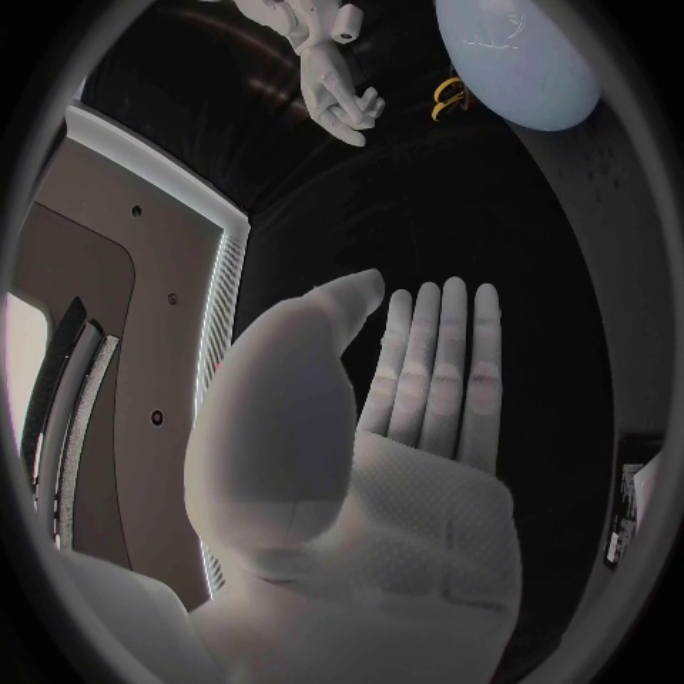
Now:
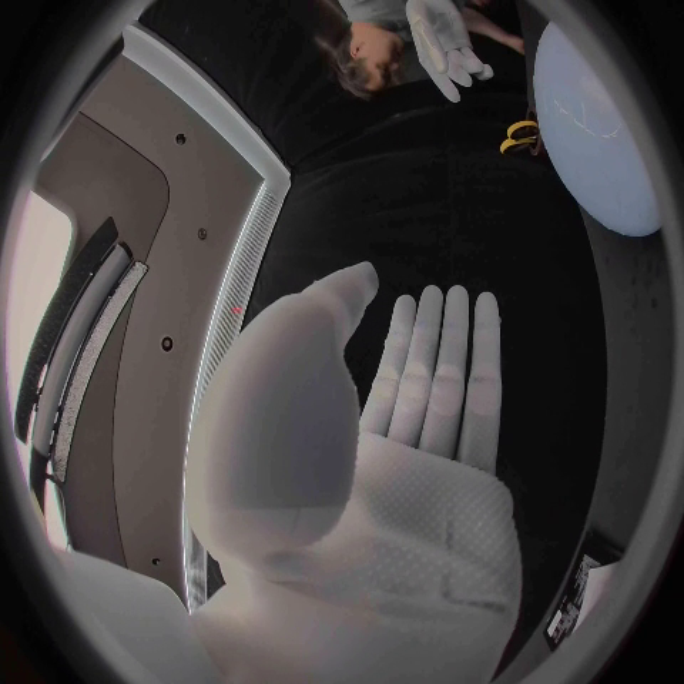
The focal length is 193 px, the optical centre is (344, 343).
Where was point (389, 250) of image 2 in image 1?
[353, 257]
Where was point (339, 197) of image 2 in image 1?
[297, 224]
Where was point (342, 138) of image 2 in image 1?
[290, 168]
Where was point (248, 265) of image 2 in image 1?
[223, 317]
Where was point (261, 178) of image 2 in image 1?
[220, 229]
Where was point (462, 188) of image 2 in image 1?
[410, 175]
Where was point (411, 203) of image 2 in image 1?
[365, 206]
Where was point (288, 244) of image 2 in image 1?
[257, 285]
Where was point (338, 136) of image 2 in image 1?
[286, 166]
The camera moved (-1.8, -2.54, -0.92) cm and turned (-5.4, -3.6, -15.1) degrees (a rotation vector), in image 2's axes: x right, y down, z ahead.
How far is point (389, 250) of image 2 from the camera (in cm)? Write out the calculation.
Match in image 1: (353, 257)
Lens distortion: too large to triangulate
Estimated depth ≈ 77.2 cm
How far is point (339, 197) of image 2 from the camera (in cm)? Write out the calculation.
Match in image 1: (297, 224)
Lens distortion: too large to triangulate
Estimated depth ≈ 104.5 cm
